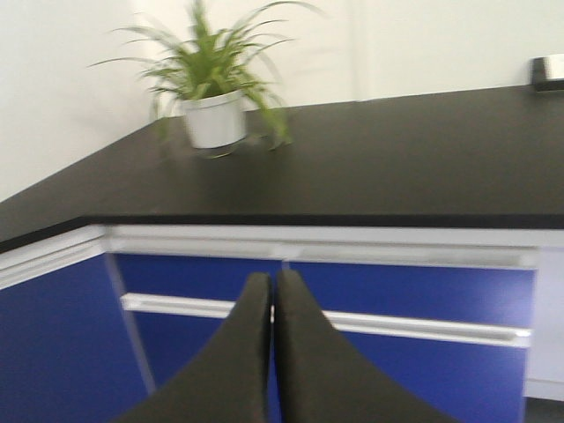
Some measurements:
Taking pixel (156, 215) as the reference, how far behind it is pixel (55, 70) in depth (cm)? around 30.5 cm
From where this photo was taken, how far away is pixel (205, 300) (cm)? around 88.2 cm
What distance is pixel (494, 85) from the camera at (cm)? around 118.2 cm
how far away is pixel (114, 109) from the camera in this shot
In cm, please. around 129.7 cm
